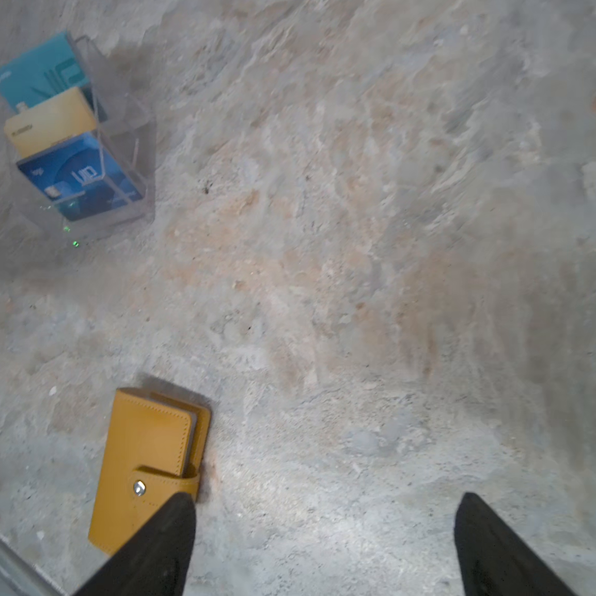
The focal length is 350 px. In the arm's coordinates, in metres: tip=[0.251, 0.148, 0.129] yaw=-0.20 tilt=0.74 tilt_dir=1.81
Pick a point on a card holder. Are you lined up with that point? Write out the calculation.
Card holder: pixel (140, 464)
Going straight down, the gripper lands at: (388, 445)
Error right in the image ≈ -0.170 m
Error up in the image ≈ -0.017 m
Image right, in the arm's axes = (cos(yaw), sin(yaw)) = (cos(-0.20), sin(-0.20)) = (0.980, -0.199)
Image up, in the arm's axes = (-sin(yaw), cos(yaw)) = (0.199, 0.980)
Move = error right × image right + error up × image up = -0.170 × (0.980, -0.199) + (-0.017) × (0.199, 0.980) = (-0.170, 0.017) m
Goal = tip + move = (0.251, 0.148) + (-0.170, 0.017) = (0.081, 0.165) m
Length of the move = √((-0.170)² + 0.017²) = 0.171 m
Lined up (within 0.02 m)? 0.171 ≥ 0.02, so no
